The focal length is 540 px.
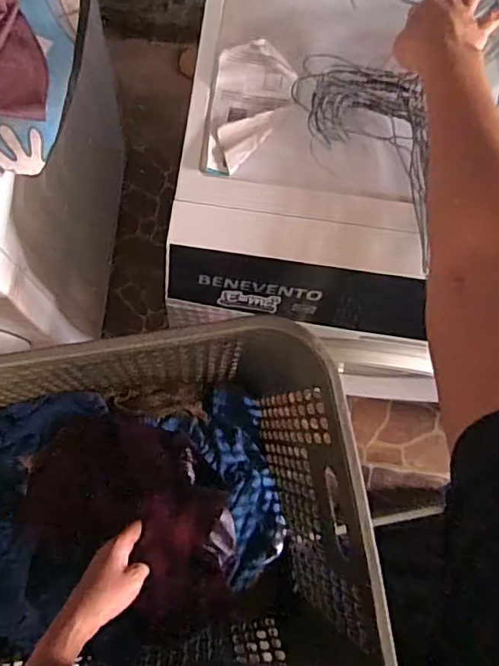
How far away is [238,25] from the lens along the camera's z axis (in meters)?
0.588

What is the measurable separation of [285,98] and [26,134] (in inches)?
10.73

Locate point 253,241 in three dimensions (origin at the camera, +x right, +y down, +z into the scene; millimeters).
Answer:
(2, -92, 546)

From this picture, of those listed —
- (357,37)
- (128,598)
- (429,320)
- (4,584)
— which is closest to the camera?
(429,320)

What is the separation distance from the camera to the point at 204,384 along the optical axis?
2.689 feet

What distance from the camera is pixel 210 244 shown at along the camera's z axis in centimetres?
54.4

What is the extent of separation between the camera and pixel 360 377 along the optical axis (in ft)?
3.034

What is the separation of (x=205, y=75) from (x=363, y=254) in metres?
0.255

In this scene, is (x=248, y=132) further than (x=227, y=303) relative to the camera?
No

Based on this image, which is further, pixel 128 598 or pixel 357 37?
pixel 357 37

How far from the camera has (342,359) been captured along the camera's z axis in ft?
3.113

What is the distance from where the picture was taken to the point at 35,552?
2.261 ft

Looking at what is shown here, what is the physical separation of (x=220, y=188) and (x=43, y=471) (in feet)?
1.523

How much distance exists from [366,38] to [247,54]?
0.433ft

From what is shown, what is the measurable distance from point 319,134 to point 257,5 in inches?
6.94

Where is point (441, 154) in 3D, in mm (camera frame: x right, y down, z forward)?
(136, -129, 408)

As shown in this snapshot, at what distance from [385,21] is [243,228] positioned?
0.906 feet

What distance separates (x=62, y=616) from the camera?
1.570 feet

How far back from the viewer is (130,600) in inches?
20.52

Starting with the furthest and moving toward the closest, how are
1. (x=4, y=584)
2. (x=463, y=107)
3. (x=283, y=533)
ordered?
(x=283, y=533), (x=4, y=584), (x=463, y=107)

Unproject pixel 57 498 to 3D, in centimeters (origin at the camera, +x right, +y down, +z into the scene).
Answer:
(-26.3, 22.6, 71.4)

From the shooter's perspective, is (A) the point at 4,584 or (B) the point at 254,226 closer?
(B) the point at 254,226

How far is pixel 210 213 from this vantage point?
53.9 cm
